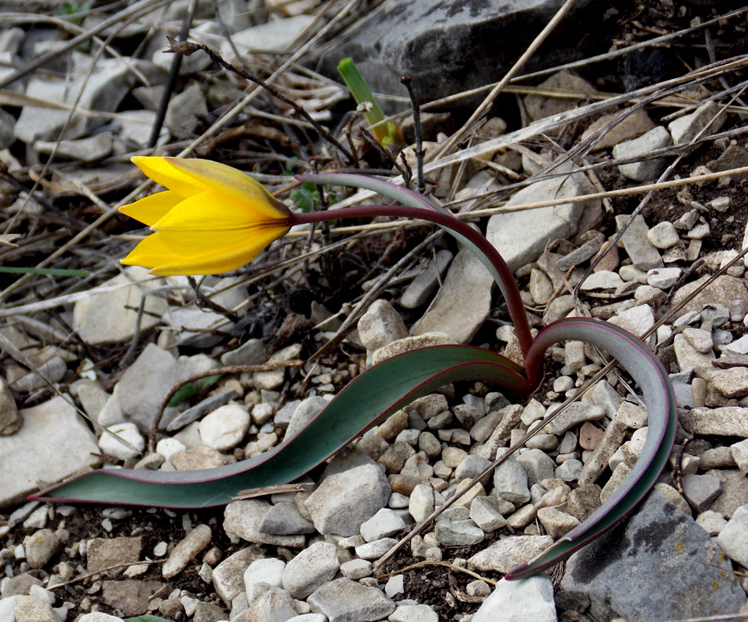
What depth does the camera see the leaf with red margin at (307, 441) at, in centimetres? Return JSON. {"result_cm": 27.6}
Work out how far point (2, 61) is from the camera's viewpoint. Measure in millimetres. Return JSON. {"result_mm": 448}
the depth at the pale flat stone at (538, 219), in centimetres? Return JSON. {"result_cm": 32.1}
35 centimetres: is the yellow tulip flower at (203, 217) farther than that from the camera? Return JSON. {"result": false}
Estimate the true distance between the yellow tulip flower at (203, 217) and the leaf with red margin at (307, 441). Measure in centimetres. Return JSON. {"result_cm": 7.4}
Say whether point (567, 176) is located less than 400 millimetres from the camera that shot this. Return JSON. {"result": true}
